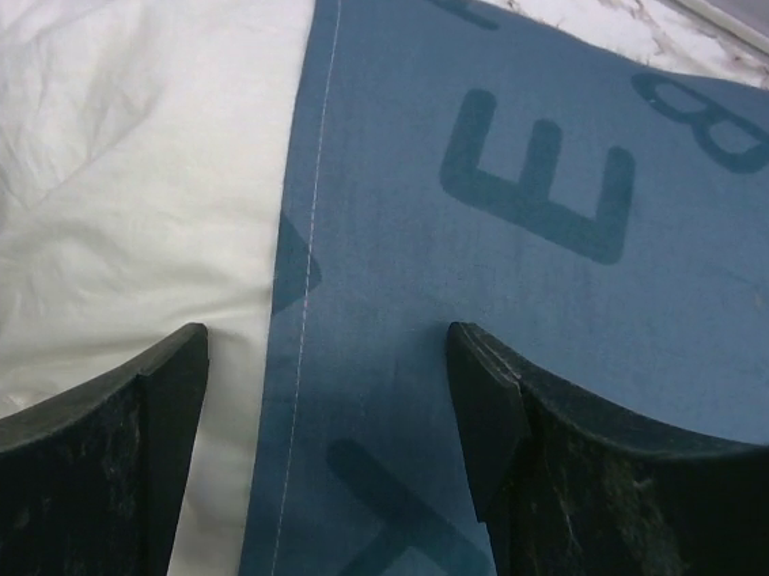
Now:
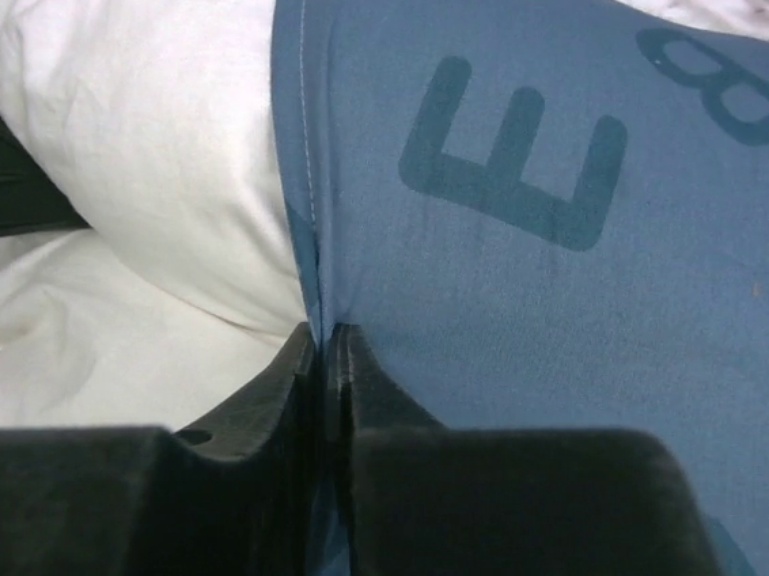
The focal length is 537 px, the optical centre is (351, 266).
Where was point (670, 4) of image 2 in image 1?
[656, 52]
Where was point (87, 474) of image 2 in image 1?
on the gripper
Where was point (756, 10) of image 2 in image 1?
[733, 58]
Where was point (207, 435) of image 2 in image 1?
on the gripper
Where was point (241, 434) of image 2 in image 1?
on the gripper
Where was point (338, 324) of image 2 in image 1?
moved
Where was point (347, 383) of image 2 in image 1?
on the gripper
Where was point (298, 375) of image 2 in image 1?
on the gripper
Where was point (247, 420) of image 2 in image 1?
on the gripper
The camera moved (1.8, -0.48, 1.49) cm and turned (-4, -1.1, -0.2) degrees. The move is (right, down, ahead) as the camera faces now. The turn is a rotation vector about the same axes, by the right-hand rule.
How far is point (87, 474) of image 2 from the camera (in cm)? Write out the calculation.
Same point in image 1: it moves with the camera, so can't triangulate
Depth by eye ≈ 3.2 cm
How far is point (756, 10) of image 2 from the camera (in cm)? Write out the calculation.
Same point in image 1: (733, 58)
Lens distortion: small
With the camera's turn undone = (733, 58) rotated by (4, 1.1, 0.2) degrees = (762, 12)
Parallax in x = 762 - 756 = 6 px, too small to triangulate
Depth by eye ≈ 47.7 cm
